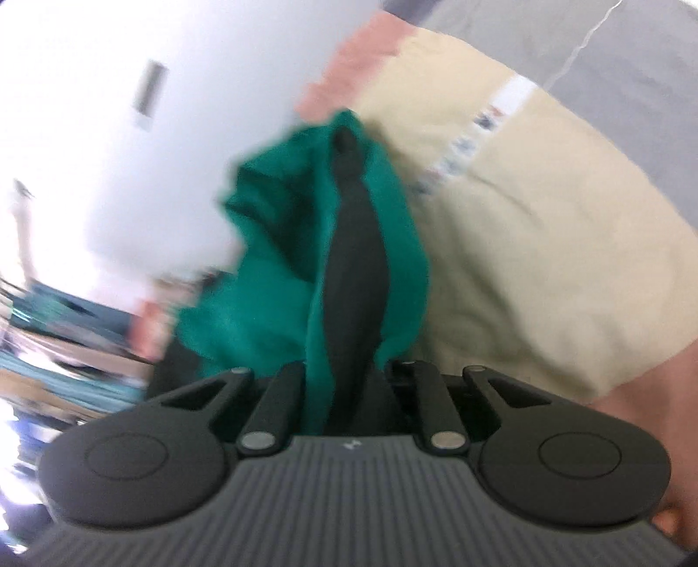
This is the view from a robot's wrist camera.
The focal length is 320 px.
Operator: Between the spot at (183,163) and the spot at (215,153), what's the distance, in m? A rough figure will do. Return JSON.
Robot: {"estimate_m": 0.2}
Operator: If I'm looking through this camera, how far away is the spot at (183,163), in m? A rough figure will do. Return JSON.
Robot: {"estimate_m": 1.5}
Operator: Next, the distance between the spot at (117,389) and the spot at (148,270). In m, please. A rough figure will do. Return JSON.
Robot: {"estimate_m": 0.8}
